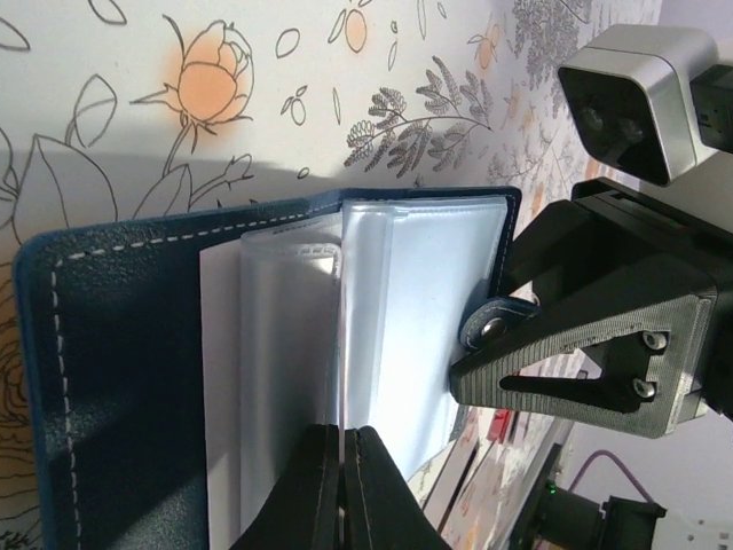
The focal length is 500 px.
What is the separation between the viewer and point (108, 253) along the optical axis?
0.227 feet

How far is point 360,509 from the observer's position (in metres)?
0.064

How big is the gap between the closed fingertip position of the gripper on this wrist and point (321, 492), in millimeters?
28

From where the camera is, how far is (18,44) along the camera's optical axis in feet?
0.194

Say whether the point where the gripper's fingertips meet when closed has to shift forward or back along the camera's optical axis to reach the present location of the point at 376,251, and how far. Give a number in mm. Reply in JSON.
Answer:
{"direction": "forward", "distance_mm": 27}

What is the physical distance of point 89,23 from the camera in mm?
66

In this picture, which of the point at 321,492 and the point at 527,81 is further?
the point at 527,81

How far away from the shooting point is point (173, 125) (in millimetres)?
81

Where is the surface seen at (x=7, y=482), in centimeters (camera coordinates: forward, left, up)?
(7.0, 5.3, -3.1)

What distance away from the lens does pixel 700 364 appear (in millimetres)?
168

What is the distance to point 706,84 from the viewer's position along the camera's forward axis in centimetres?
14.0

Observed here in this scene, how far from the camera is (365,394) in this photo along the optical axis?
0.424 ft

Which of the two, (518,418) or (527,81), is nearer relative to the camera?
(527,81)

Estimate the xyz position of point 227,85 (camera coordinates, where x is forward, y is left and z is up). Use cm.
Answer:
(8.9, 2.6, 3.5)

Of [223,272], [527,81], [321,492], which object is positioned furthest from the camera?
[527,81]

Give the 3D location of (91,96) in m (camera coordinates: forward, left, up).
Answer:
(0.068, 0.040, 0.026)

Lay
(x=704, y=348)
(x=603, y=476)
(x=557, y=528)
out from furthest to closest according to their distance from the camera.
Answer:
1. (x=603, y=476)
2. (x=557, y=528)
3. (x=704, y=348)

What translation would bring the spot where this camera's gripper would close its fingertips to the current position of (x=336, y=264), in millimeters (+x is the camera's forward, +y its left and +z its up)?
(9, 2, 36)

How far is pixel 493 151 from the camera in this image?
22.1cm

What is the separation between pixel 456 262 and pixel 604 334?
0.054m

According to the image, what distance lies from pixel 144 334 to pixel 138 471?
0.024m

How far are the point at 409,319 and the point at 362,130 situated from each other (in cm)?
5.3

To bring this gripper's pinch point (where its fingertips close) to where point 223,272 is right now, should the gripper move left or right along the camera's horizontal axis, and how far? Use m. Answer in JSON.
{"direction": "left", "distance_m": 0.021}

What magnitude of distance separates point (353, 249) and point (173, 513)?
6.7 centimetres

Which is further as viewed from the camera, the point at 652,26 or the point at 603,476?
the point at 603,476

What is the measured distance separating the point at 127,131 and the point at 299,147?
1.66 inches

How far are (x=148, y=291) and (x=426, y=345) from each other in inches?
3.61
